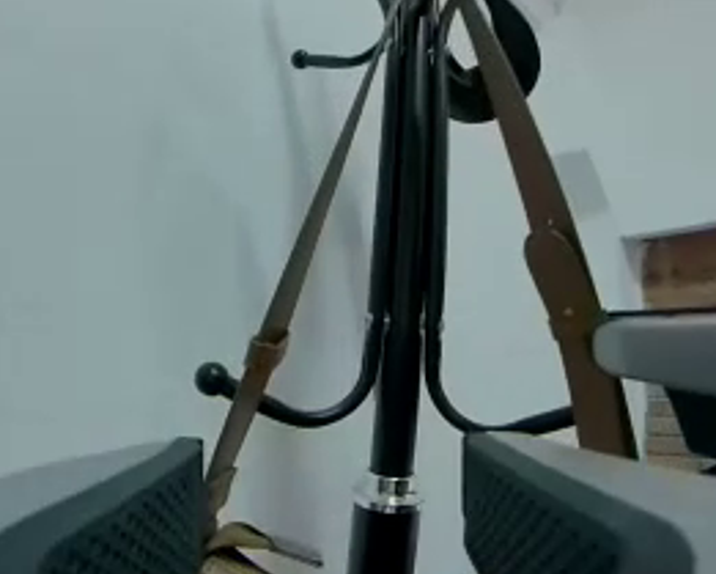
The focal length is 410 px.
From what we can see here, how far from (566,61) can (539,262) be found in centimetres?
156.2

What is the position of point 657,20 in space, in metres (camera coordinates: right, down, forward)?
(1.076, -0.912, 1.115)

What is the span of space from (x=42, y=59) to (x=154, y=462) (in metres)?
0.511

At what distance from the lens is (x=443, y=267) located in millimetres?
305

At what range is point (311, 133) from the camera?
59.7 cm

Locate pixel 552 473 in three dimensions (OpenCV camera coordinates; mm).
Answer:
(32, 31, 64)

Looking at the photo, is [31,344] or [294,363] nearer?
[31,344]

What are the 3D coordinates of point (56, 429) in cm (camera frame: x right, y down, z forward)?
(-30.2, 15.2, 35.6)

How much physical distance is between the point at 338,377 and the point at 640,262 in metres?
1.182

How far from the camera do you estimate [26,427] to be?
0.337 metres

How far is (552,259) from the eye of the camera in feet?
0.557

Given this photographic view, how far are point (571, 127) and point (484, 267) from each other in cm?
77.5

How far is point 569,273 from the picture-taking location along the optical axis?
170 millimetres

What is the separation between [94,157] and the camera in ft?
1.298

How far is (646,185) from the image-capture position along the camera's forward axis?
1135 millimetres

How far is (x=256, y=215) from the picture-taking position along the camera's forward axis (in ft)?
1.732

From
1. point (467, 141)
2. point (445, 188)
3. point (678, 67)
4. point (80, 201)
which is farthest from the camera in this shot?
point (678, 67)

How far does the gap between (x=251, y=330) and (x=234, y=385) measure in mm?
273

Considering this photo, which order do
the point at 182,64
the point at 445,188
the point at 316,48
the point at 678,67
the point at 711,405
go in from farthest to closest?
the point at 678,67 > the point at 316,48 > the point at 182,64 > the point at 445,188 > the point at 711,405

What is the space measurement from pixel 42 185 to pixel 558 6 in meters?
1.814

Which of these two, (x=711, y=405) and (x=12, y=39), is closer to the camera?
(x=711, y=405)

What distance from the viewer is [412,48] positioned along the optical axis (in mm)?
317

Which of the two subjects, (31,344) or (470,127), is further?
(470,127)
